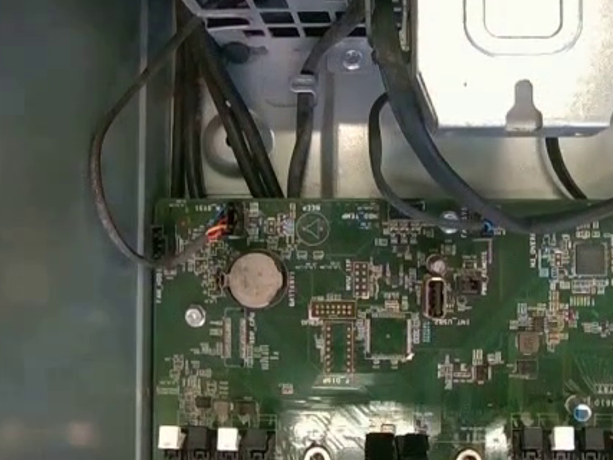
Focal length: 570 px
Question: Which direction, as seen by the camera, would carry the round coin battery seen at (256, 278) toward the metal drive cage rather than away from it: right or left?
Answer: right

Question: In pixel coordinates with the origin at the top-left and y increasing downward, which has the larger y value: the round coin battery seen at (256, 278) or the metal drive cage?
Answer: the round coin battery

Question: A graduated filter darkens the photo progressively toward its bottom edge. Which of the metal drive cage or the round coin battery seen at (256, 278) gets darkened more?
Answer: the round coin battery

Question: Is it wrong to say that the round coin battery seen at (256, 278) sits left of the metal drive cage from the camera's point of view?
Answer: no

